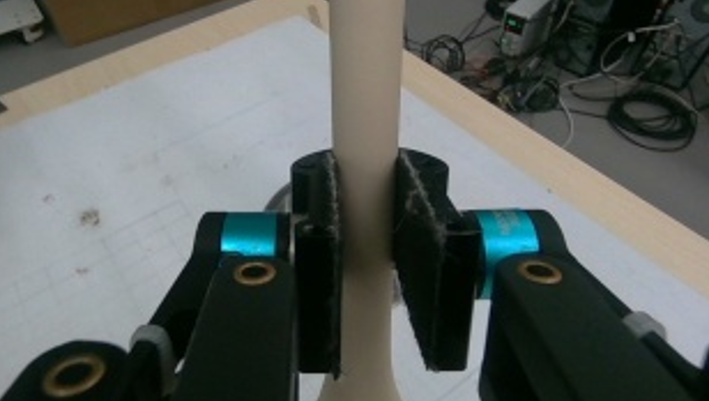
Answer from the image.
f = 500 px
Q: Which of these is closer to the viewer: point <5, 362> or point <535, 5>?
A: Point <5, 362>
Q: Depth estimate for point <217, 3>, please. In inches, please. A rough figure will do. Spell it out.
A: Seventy-nine inches
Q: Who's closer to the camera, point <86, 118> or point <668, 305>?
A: Point <668, 305>
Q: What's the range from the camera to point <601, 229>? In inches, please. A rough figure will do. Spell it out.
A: Seventeen inches
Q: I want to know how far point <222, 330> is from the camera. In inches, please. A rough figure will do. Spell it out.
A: Two inches
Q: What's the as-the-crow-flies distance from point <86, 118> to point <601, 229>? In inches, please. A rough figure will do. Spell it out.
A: Twenty inches
